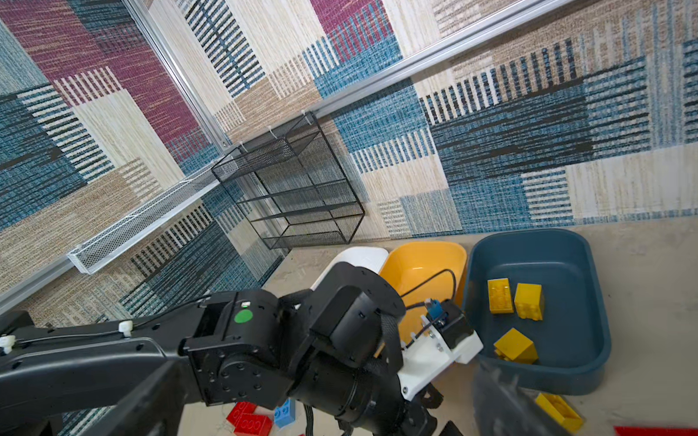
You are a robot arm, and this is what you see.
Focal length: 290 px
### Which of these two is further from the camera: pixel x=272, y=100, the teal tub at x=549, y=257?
pixel x=272, y=100

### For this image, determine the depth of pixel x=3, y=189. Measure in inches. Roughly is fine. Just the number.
21

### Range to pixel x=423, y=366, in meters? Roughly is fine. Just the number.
0.29

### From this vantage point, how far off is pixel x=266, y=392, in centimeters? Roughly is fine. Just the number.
23

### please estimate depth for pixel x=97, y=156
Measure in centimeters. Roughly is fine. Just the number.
67

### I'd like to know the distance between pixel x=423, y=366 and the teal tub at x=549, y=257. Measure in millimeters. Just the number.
369

